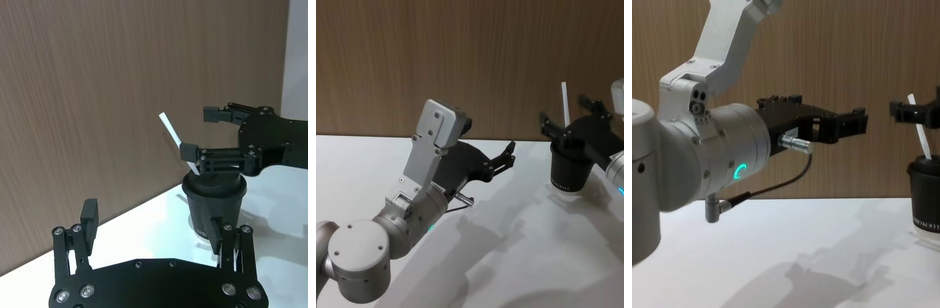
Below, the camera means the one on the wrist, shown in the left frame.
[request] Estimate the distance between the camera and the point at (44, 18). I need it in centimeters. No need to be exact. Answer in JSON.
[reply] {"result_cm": 32}
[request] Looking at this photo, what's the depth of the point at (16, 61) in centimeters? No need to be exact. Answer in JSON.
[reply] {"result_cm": 31}
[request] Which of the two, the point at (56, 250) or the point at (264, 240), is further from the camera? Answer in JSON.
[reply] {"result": "point at (264, 240)"}
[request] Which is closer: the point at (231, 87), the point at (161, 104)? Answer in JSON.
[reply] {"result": "point at (161, 104)"}
